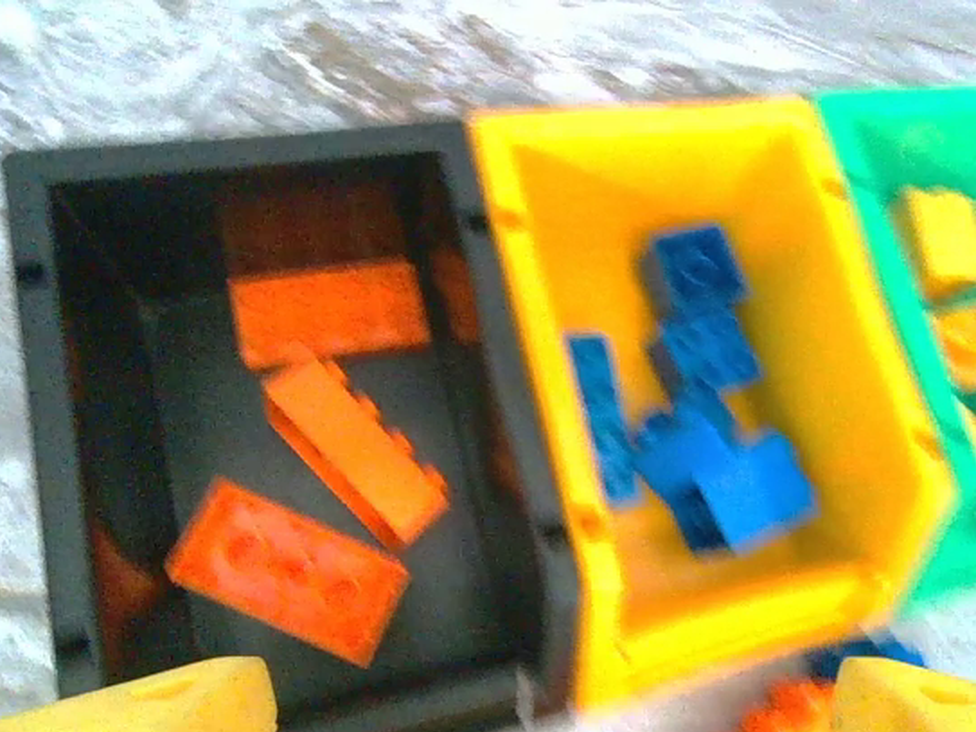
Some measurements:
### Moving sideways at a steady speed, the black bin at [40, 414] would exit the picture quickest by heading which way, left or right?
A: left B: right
A

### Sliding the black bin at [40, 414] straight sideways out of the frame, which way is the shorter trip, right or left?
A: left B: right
A

